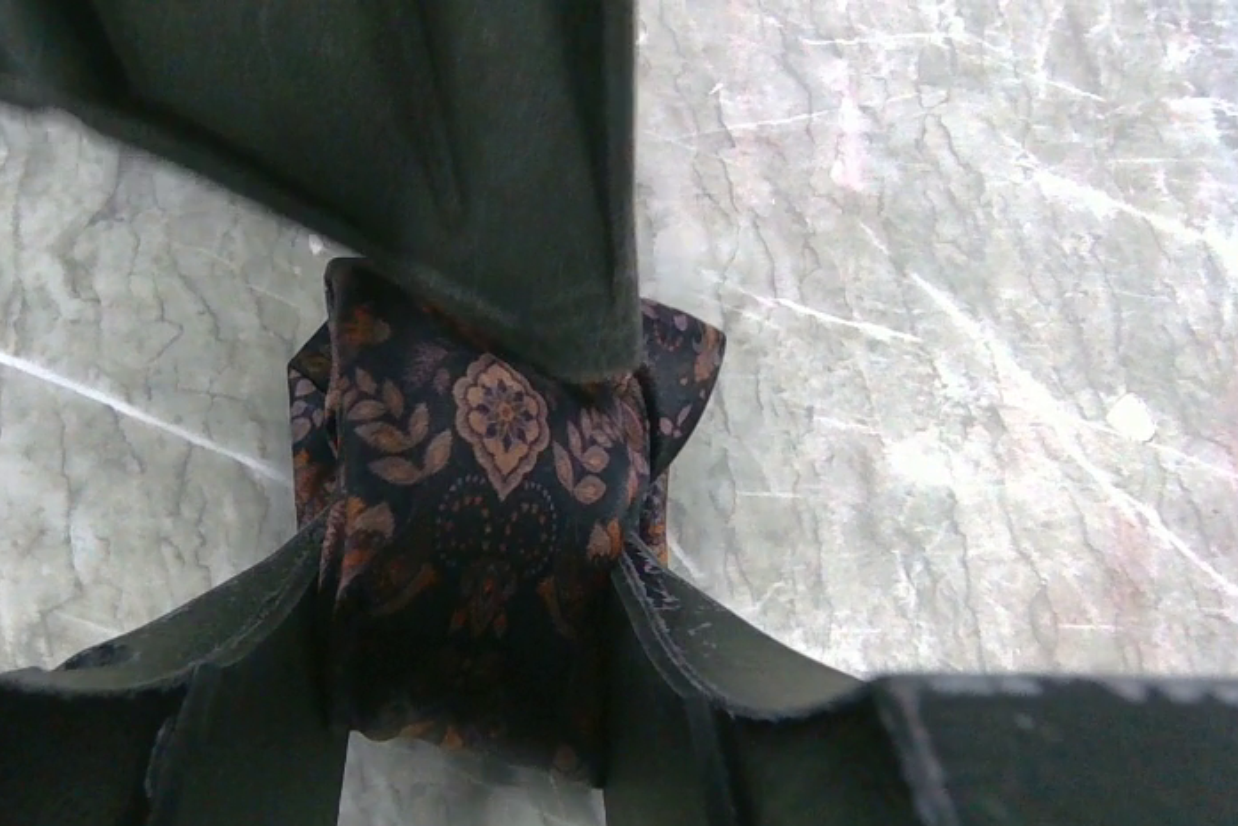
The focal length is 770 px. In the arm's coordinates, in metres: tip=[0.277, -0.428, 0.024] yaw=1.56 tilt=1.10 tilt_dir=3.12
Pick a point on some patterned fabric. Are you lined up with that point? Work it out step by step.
Patterned fabric: at (480, 469)
Going straight down, the gripper lands at: (481, 520)
Offset right in the image: about 0.001 m
Offset up in the image: about 0.004 m
Image right, in the arm's axes = (cos(yaw), sin(yaw)) = (cos(1.56), sin(1.56)) = (0.011, 1.000)
Image up, in the arm's axes = (-sin(yaw), cos(yaw)) = (-1.000, 0.011)
Move = offset right * image right + offset up * image up = 0.001 * (0.011, 1.000) + 0.004 * (-1.000, 0.011) = (-0.004, 0.001) m
Goal = tip + move = (0.277, -0.428) + (-0.004, 0.001) = (0.273, -0.427) m
Length of the move = sqrt((-0.004)^2 + 0.001^2) = 0.004 m
Lined up (within 0.02 m)? 0.004 < 0.02, so yes
